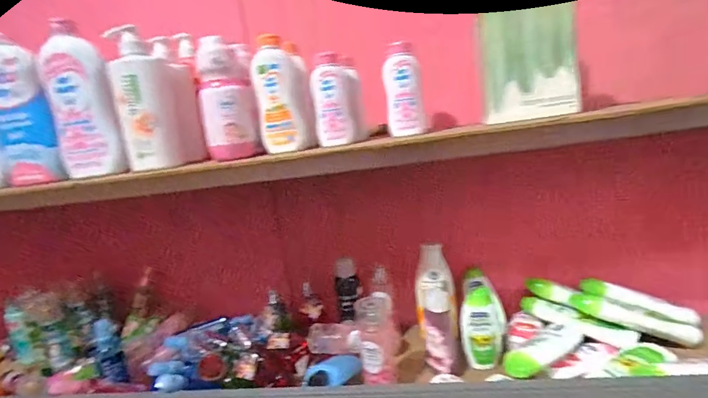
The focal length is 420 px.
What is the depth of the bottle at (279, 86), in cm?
57.7
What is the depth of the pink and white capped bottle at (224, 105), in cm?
57.6
